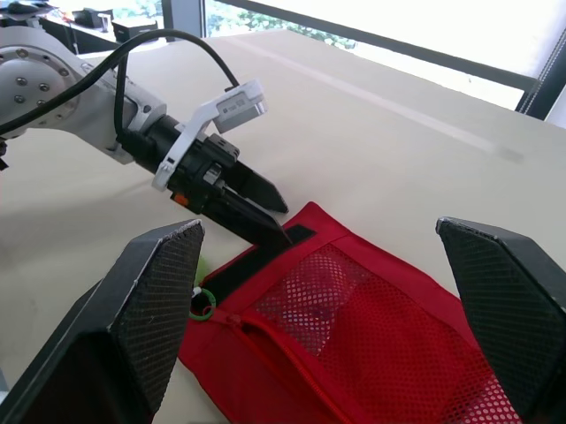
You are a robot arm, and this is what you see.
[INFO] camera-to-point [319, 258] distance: 29.1 centimetres
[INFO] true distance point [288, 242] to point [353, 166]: 16.2 centimetres
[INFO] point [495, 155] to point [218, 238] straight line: 40.0 centimetres
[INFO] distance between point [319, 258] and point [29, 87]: 24.2 centimetres
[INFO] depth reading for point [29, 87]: 22.8 centimetres
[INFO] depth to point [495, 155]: 47.4 centimetres
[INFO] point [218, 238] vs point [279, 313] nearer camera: point [279, 313]
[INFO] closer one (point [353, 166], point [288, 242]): point [288, 242]
